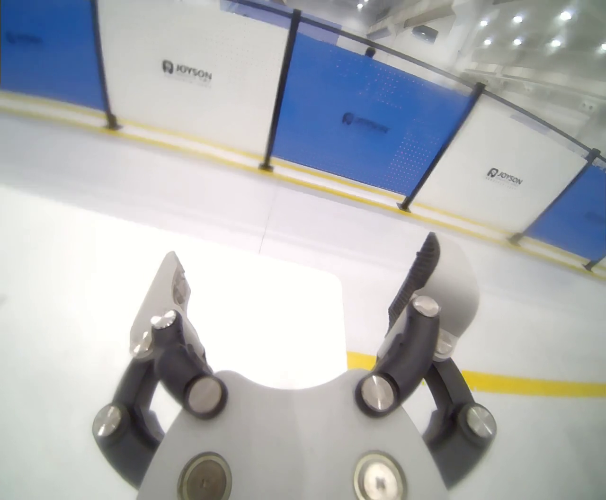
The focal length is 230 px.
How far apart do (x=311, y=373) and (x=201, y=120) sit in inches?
86.84

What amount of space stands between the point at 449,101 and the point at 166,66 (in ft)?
7.296

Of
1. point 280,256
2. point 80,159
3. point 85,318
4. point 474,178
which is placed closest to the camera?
point 85,318

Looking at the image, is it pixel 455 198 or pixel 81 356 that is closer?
pixel 81 356

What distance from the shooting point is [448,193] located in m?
2.219

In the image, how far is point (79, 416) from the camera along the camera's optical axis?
230 mm

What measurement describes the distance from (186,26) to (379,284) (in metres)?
2.222

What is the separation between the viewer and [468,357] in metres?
1.214

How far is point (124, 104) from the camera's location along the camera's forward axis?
73.71 inches

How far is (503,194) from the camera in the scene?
218.1 cm

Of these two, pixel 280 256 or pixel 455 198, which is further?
pixel 455 198

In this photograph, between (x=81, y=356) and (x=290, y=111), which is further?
(x=290, y=111)

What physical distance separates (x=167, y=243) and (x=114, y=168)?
5.351 feet

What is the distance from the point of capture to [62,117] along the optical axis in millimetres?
1877

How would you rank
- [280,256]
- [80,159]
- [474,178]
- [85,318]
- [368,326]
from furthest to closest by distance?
[474,178] → [80,159] → [280,256] → [368,326] → [85,318]

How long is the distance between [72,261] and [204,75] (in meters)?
1.918

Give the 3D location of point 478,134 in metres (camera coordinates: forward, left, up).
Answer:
(1.851, -1.478, 0.901)

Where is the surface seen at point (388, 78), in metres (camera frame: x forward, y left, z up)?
(1.656, -0.638, 1.217)

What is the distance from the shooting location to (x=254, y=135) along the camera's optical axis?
1.982 m

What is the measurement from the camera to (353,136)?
1940 millimetres

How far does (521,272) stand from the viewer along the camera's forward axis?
1.977 metres

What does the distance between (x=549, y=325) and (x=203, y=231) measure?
2540mm

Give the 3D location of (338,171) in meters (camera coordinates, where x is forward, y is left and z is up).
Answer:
(2.154, -0.335, 0.660)
